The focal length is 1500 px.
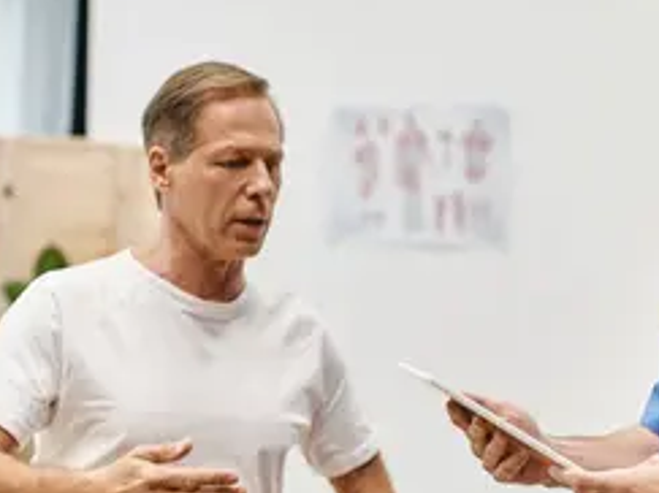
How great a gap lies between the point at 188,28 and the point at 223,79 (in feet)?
8.95

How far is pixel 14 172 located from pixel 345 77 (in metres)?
1.03

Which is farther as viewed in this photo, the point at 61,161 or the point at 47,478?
the point at 61,161

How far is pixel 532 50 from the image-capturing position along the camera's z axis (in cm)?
426

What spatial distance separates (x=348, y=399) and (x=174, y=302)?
317 millimetres

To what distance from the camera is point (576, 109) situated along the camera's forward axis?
4202mm

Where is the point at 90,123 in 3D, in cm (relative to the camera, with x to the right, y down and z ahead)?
(-79, -41, 496)

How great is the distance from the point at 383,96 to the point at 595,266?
82 cm

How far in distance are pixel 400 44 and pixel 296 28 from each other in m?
0.35

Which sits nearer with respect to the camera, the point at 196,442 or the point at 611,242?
the point at 196,442

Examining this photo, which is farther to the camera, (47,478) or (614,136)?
(614,136)

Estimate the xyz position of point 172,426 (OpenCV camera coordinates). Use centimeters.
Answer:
(-21, 24, 195)

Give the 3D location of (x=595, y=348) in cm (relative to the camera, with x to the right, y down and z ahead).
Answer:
(75, 29, 419)

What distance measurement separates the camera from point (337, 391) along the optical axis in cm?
215

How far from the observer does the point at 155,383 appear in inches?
77.1

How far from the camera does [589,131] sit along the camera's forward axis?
13.7 ft

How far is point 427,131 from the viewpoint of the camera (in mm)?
4412

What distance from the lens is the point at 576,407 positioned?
4215 mm

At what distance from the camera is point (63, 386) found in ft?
6.38

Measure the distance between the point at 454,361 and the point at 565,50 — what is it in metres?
0.96

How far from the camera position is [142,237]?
14.3 feet
